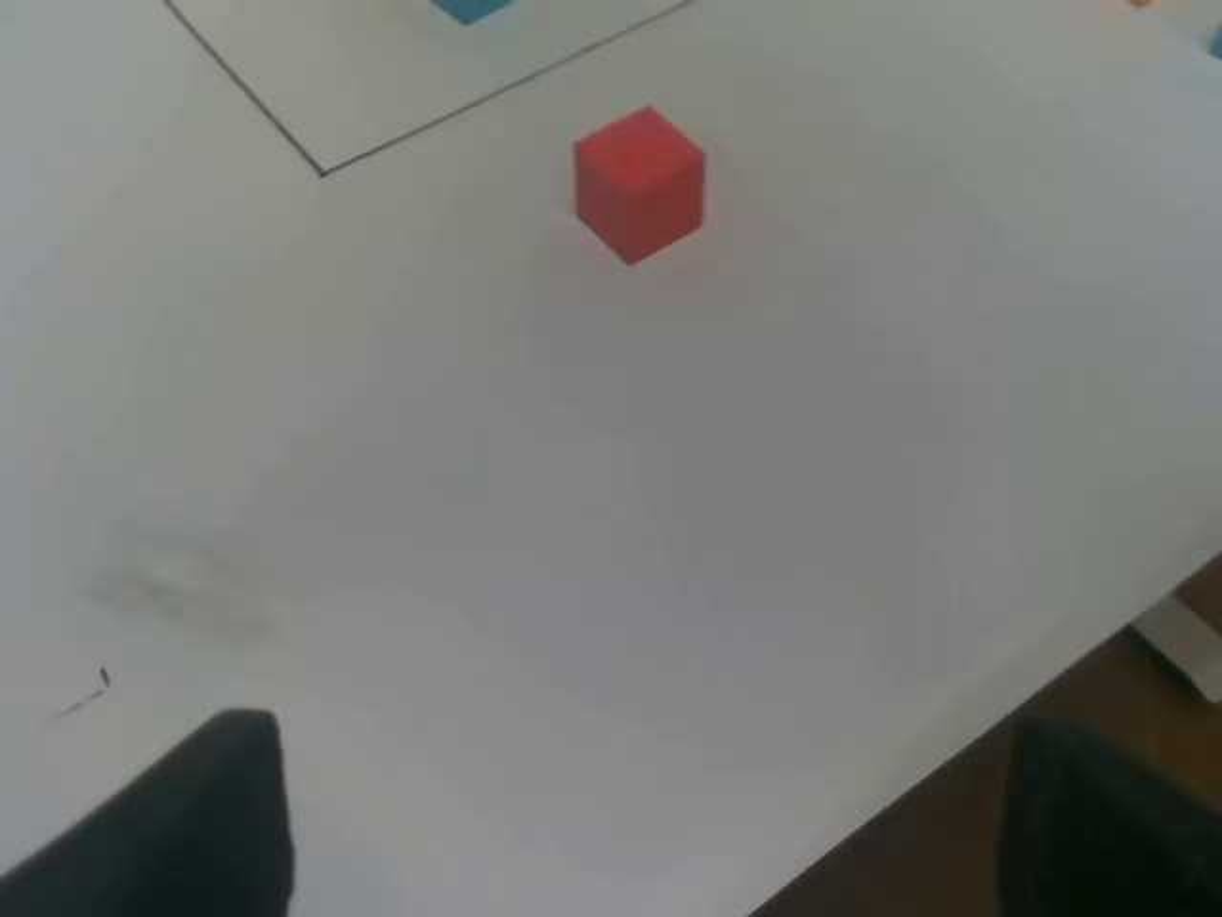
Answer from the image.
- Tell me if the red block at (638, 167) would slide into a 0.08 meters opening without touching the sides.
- Yep
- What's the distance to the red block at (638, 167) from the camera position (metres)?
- 0.460 meters
